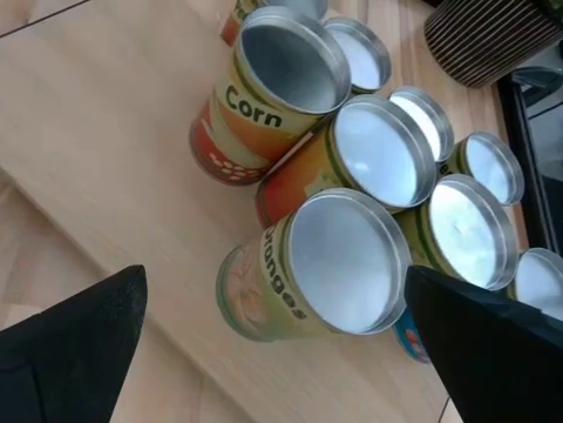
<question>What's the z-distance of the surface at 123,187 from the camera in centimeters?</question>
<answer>23.8 cm.</answer>
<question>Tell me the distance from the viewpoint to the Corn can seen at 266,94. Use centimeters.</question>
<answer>19.1 cm.</answer>
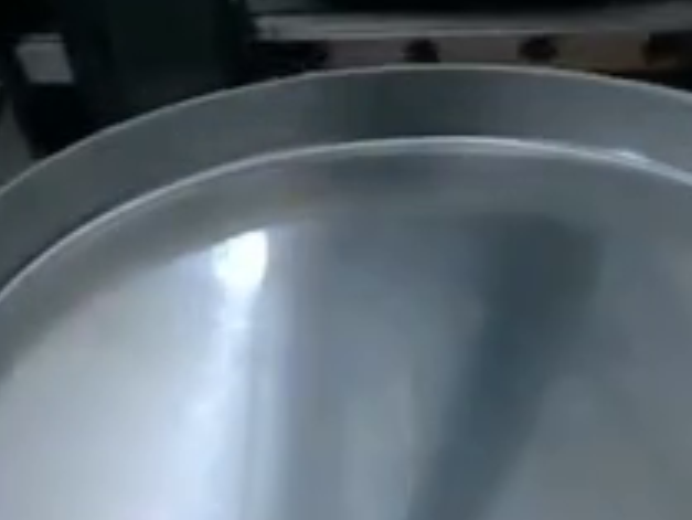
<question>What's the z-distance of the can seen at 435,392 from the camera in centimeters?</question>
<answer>8.0 cm.</answer>
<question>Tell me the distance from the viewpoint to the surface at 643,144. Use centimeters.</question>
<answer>10.1 cm.</answer>
